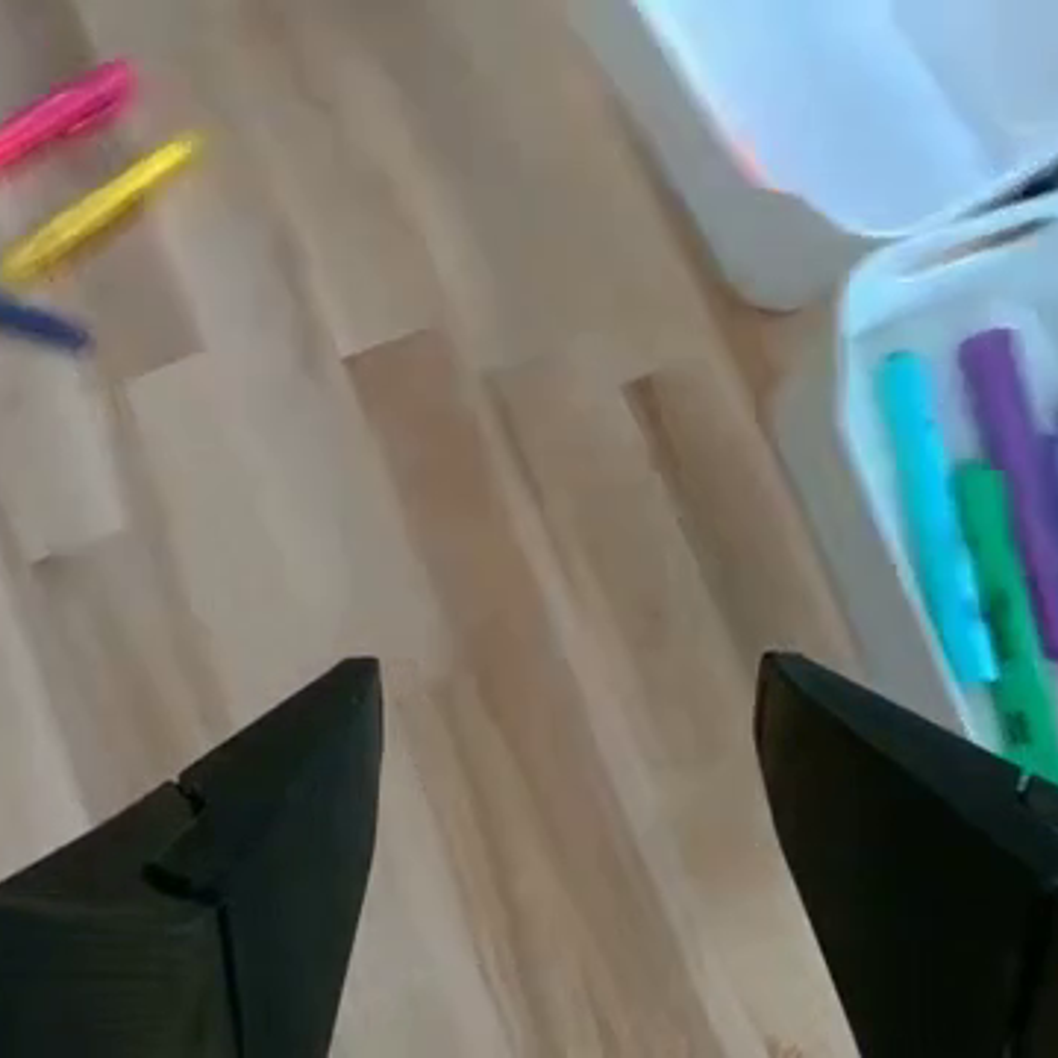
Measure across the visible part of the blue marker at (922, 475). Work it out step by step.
Real span ≈ 11.8 cm
Endpoints: (894, 354), (971, 683)
Span in pixels = √((971 - 894)² + (683 - 354)²) = 338 px
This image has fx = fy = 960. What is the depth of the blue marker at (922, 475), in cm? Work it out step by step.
Depth = focal length · real span / span in pixels = 960 · 11.8 / 338 = 33.5 cm
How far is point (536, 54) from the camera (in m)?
0.367
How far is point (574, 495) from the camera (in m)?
0.339
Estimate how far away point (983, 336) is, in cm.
34.6
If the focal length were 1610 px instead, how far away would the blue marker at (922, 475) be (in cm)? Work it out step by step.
Depth = focal length · real span / span in pixels = 1610 · 11.8 / 338 = 56.2 cm
